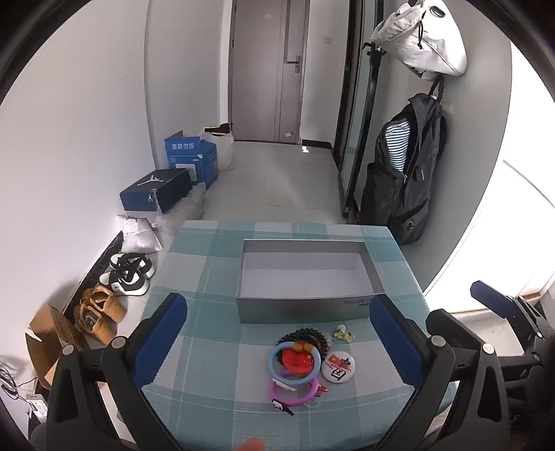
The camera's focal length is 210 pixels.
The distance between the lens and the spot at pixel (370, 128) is 91.7 cm.
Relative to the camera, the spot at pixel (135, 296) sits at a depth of 70.7 cm.
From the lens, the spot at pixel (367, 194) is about 61.8 cm away.
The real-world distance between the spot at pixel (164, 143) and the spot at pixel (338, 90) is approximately 183.1 cm.
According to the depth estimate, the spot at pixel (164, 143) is 118.9 cm from the camera.
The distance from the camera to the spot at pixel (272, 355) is 21.4 cm.
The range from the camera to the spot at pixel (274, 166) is 175.0 cm.
